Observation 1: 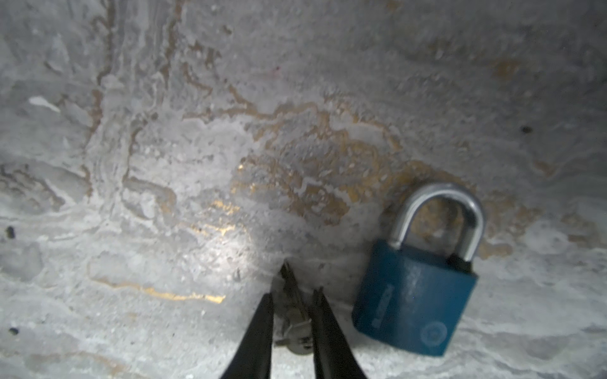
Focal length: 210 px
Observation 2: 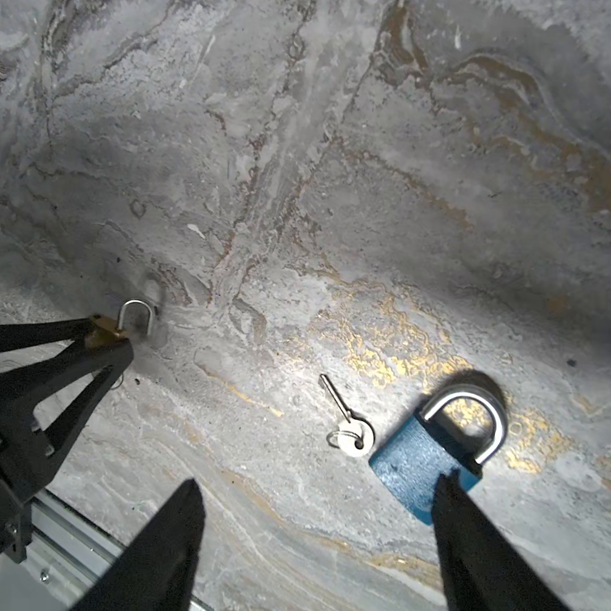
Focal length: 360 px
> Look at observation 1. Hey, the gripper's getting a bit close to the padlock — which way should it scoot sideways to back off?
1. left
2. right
1
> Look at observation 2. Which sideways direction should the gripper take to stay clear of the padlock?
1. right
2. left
2
